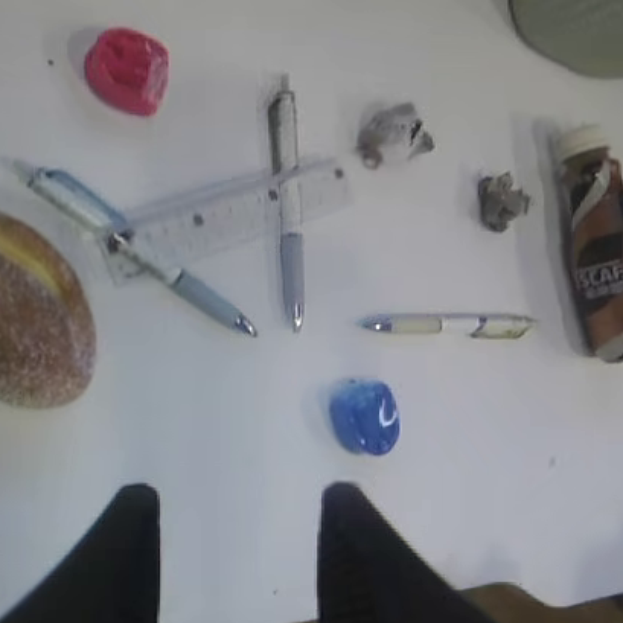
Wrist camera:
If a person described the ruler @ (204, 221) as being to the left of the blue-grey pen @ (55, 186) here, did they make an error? Yes.
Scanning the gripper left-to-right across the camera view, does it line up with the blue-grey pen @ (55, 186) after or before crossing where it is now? Before.
